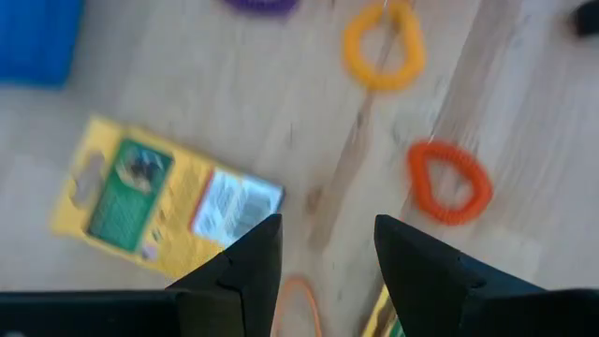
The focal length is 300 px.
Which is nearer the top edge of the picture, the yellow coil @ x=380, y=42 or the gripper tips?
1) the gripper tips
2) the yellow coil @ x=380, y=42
2
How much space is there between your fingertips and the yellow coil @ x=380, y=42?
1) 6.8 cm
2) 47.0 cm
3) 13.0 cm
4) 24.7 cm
3
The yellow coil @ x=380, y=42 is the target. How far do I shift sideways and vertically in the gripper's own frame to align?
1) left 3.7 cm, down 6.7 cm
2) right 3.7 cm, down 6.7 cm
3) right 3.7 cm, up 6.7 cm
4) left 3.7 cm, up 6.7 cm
3
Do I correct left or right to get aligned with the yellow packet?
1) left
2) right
1
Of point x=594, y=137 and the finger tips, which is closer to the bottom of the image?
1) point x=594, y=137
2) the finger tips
2
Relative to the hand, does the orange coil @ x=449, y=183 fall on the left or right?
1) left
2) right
2
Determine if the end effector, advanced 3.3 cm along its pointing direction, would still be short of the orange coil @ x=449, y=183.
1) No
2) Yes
2
